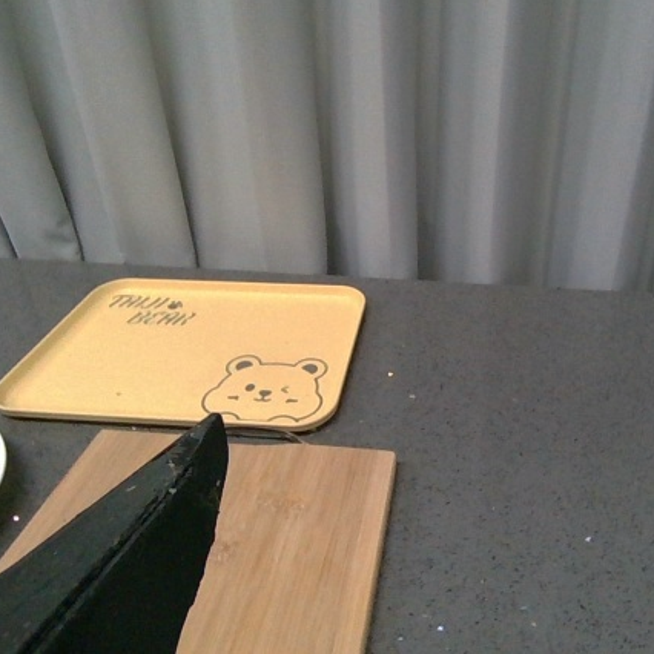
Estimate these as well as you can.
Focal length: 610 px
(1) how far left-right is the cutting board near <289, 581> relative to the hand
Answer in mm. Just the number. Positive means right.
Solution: -84
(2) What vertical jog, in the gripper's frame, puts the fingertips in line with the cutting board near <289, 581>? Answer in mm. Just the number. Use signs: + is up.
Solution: -262
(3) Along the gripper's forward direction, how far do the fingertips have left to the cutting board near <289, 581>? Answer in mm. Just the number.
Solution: 153
